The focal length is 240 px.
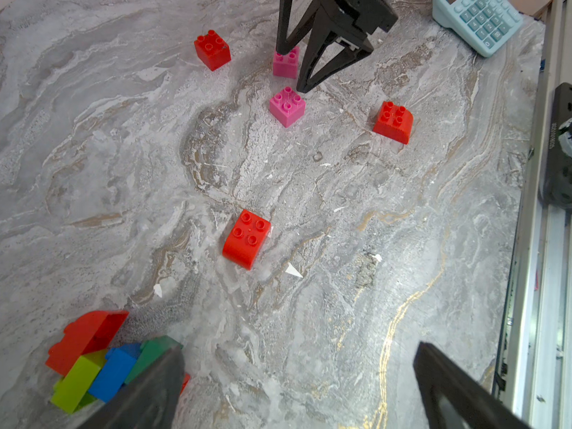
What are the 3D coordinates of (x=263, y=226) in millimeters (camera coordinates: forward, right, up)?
(236, -21, -11)

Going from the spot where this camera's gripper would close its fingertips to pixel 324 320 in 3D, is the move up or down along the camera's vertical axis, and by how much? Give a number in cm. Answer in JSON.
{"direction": "down", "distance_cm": 4.4}

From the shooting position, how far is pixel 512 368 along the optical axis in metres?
0.223

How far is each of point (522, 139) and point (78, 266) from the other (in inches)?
21.40

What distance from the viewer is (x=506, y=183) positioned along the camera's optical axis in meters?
0.289

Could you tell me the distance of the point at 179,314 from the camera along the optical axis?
9.06 inches

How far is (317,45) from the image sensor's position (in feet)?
0.744

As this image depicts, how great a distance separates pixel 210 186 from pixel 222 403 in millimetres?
195

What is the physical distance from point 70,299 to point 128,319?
0.056 meters

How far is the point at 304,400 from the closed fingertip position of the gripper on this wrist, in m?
0.156

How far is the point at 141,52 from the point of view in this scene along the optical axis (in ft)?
1.072

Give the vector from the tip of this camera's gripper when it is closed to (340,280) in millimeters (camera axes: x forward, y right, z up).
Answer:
(150, 51, -12)

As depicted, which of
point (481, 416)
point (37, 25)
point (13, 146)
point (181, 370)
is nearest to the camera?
point (481, 416)

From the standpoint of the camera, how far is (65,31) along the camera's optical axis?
33.2 cm

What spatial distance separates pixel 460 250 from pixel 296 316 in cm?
19.6

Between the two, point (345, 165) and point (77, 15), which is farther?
point (77, 15)

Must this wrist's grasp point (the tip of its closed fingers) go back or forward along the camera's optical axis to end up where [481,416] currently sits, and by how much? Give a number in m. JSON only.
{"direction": "back", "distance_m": 0.036}

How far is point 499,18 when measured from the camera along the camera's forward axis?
0.357 meters

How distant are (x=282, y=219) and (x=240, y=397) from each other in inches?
6.22

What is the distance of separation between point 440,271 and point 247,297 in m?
0.207

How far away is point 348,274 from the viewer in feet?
0.809

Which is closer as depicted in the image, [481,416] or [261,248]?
[481,416]

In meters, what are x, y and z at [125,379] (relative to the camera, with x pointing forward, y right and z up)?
(0.186, -0.120, -0.116)

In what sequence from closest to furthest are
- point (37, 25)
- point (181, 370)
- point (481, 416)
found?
point (481, 416) → point (181, 370) → point (37, 25)

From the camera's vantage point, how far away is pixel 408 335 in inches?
9.05

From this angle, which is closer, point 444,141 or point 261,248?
point 261,248

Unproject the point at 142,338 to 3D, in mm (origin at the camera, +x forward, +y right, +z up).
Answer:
(223, -129, -105)
